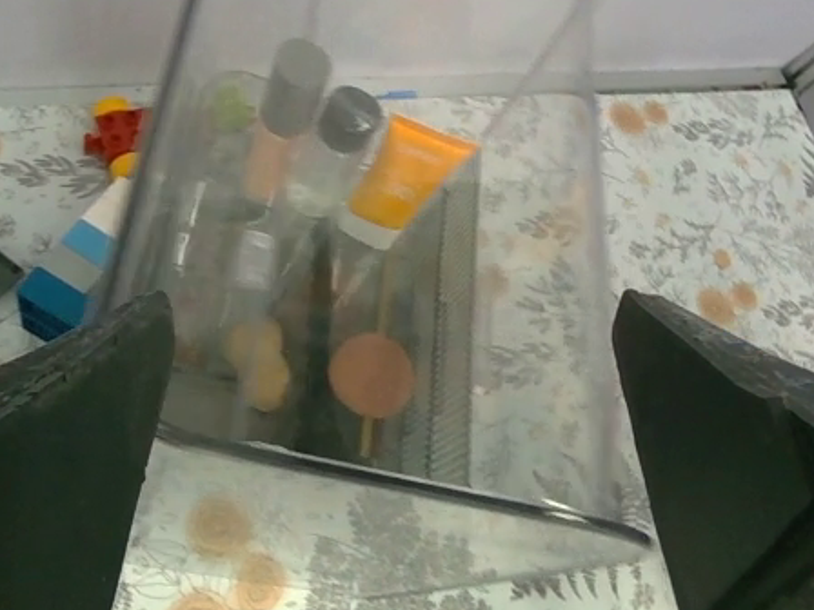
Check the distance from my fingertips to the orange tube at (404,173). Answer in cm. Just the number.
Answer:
26.2
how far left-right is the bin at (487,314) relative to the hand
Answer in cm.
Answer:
right 4.5
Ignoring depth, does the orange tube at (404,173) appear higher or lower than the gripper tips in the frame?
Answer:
higher
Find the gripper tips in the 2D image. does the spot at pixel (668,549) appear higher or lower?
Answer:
lower
